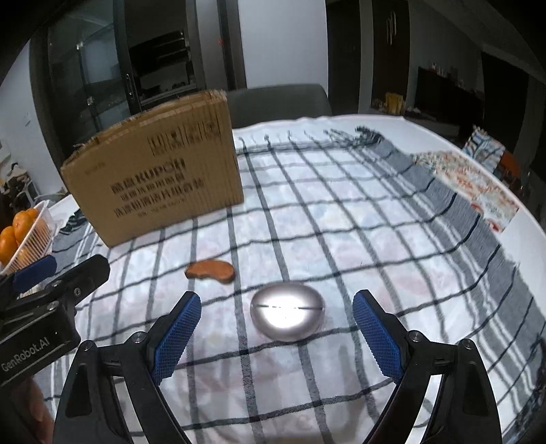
Question: If you measured from the camera, would the spot at pixel [269, 237] or the spot at pixel [261, 326] be closer?
Answer: Closer: the spot at pixel [261, 326]

Question: If you measured from the camera, would the spot at pixel [450, 254] or the spot at pixel [296, 138] be closer?
Answer: Closer: the spot at pixel [450, 254]

Question: If you measured from the camera, would the spot at pixel [304, 147] or the spot at pixel [227, 95] be closer?
Answer: Closer: the spot at pixel [304, 147]

Question: What's the range from the camera to the spot at pixel [163, 238] (centimetres)?
Answer: The spot at pixel [163, 238] sits about 26.0 centimeters away.

